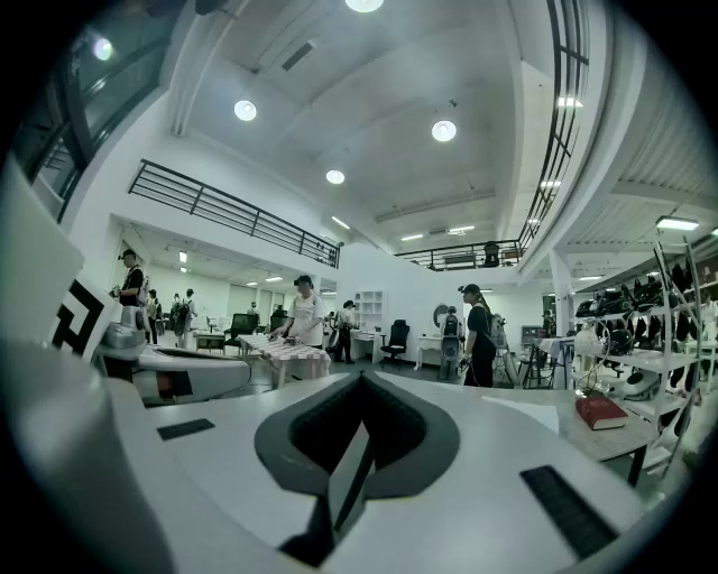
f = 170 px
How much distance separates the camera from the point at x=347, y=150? about 408.0 centimeters
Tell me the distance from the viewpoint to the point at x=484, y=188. about 468.3 centimeters
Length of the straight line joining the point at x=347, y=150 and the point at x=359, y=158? about 45.3 centimeters
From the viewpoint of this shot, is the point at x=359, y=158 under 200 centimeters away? no
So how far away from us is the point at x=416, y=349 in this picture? about 374.1 centimeters
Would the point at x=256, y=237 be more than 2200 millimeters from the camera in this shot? yes
